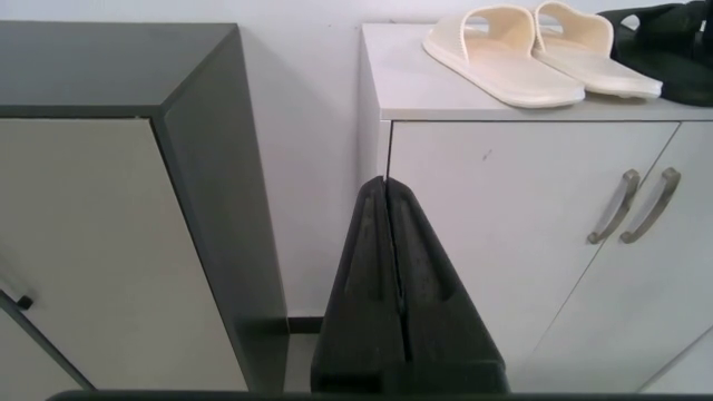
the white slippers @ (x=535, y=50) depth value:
34.7 centimetres
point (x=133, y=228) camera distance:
34.5 centimetres
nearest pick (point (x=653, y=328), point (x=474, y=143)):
Point (x=474, y=143)
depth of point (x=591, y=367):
58.3 centimetres
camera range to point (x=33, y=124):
28.1 centimetres
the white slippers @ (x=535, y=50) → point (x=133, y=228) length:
41.8 centimetres
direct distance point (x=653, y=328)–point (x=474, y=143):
45.7 centimetres
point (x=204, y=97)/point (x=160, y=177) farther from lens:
Point (x=204, y=97)
